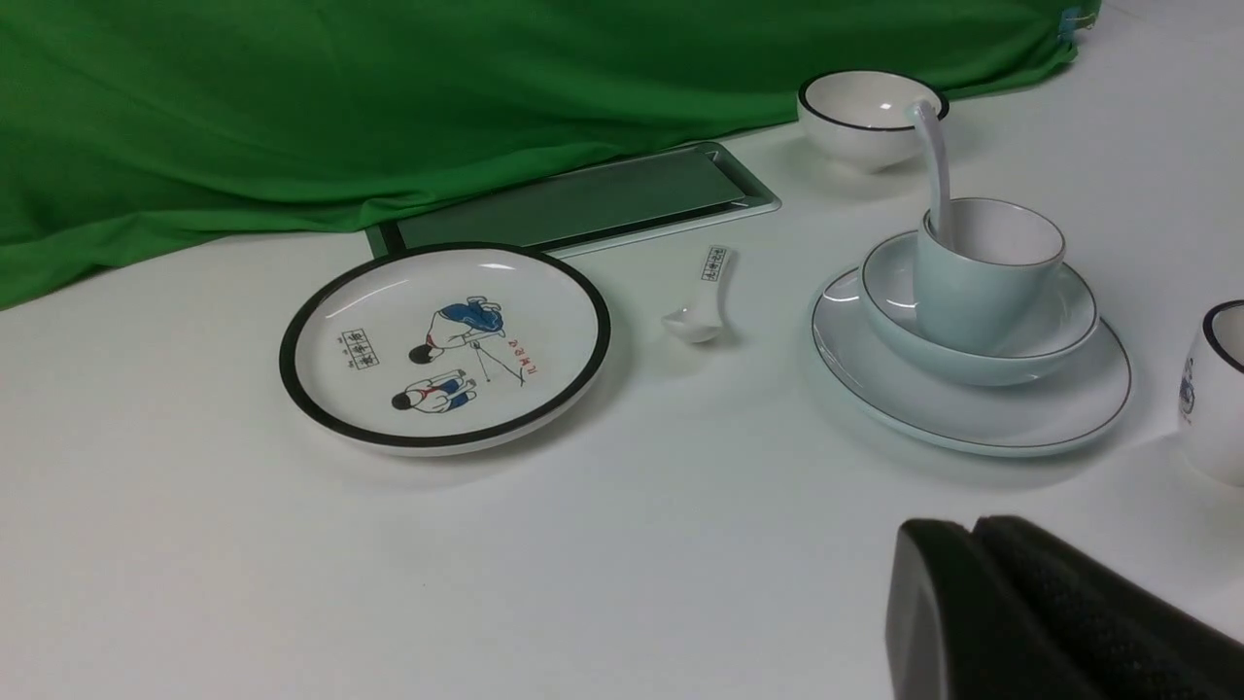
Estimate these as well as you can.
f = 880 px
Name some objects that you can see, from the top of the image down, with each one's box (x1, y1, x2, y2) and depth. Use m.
green cloth: [0, 0, 1075, 307], 0.586 m
white bowl: [797, 71, 950, 172], 0.718 m
white spoon: [906, 99, 953, 249], 0.468 m
gray metal tray: [367, 142, 780, 258], 0.668 m
light blue cup: [914, 198, 1066, 355], 0.461 m
white bowl: [860, 231, 1099, 386], 0.494 m
white plate: [280, 244, 610, 456], 0.530 m
white spoon: [662, 245, 733, 343], 0.543 m
white plate: [812, 268, 1132, 457], 0.483 m

